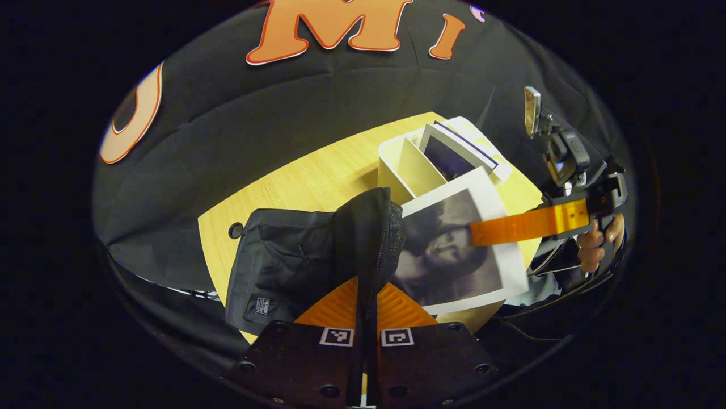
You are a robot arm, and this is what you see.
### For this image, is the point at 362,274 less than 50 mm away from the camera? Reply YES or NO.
NO.

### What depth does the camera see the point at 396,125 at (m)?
0.648 m.

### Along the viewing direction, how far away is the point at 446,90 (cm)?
55.8 cm.

